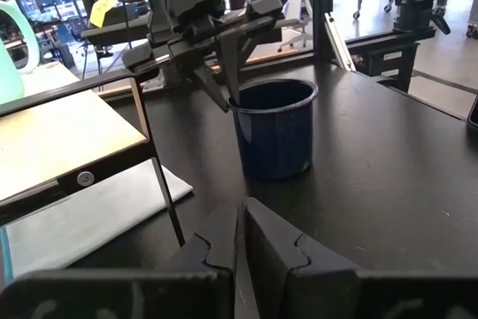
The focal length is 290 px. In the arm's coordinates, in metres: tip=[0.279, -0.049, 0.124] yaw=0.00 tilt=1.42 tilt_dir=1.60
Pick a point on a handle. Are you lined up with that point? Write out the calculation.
Handle: at (23, 25)
Spot straight below the gripper: below the image
Offset right in the image: about -0.176 m
Offset up in the image: about 0.205 m
Image right, in the arm's axes = (cos(yaw), sin(yaw)) = (cos(0.00), sin(0.00)) = (1.000, 0.000)
Image up, in the arm's axes = (-sin(yaw), cos(yaw)) = (0.000, 1.000)
Move = offset right * image right + offset up * image up = -0.176 * (1.000, 0.000) + 0.205 * (0.000, 1.000) = (-0.176, 0.205) m
New position = tip + move = (0.279, -0.049) + (-0.176, 0.205) = (0.103, 0.156) m
Distance to move = sqrt((-0.176)^2 + 0.205^2) = 0.270 m
Lined up (within 0.02 m)? 0.270 >= 0.02, so no
